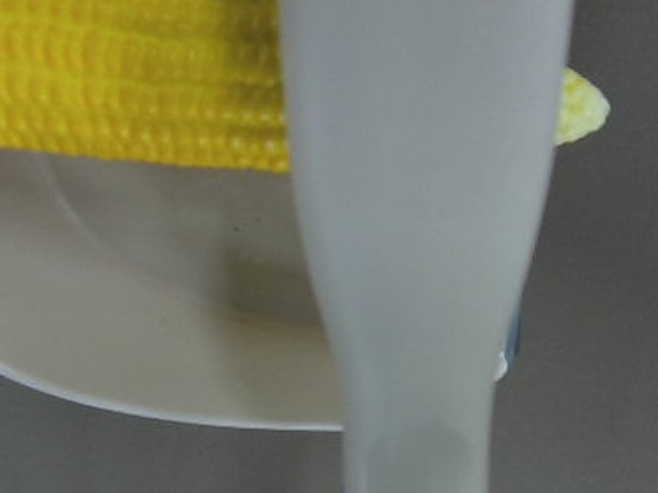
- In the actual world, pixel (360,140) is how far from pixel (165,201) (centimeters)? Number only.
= 14.0
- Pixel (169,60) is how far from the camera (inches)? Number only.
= 6.1
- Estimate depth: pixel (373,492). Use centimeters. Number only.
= 13.2
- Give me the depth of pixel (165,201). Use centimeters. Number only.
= 25.2
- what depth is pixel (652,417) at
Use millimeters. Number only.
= 252
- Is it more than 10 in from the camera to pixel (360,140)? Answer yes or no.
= No
